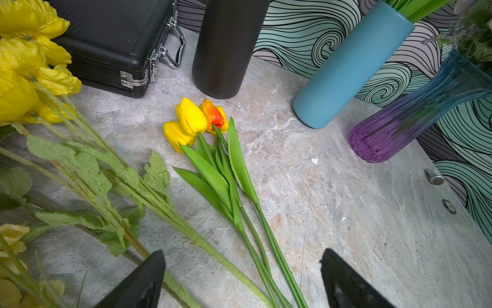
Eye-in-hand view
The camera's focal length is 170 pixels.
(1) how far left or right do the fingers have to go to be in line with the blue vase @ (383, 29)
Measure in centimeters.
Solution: From here, 21.9cm to the right.
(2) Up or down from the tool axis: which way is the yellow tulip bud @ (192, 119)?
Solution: Move the gripper up.
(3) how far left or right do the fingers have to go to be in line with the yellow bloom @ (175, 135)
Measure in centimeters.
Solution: From here, 9.2cm to the left.
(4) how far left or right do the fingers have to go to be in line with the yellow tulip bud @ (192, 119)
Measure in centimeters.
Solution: From here, 6.4cm to the left.
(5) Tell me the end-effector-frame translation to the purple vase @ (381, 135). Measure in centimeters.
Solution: Go 31.8cm to the right, 4.8cm down and 30.9cm forward.
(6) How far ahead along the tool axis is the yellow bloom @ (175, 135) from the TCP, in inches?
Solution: Looks like 6.3in.
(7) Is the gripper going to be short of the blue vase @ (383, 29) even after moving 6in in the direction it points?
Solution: yes
